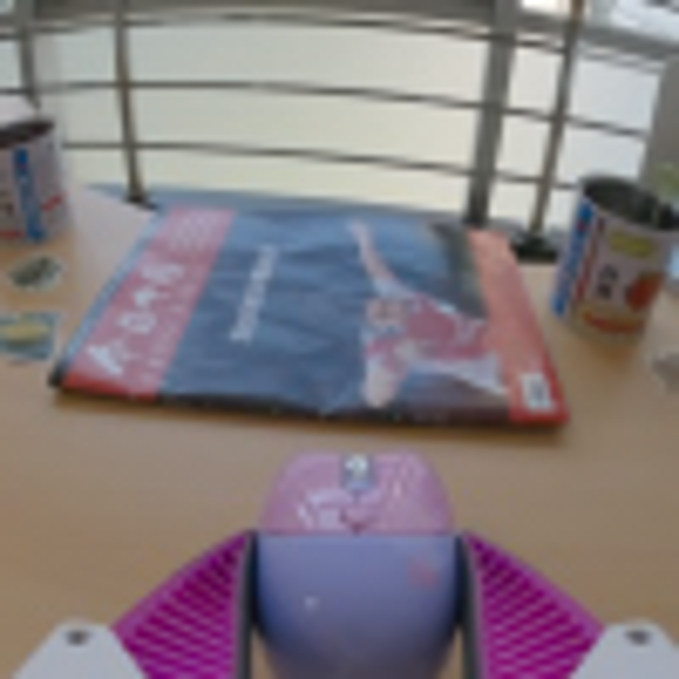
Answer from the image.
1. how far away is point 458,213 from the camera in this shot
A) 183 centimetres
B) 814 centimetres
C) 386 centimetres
A
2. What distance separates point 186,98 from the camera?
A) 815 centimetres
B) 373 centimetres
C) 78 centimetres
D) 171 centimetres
D
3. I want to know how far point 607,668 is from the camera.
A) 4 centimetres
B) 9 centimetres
B
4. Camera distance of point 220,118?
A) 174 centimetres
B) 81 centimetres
A
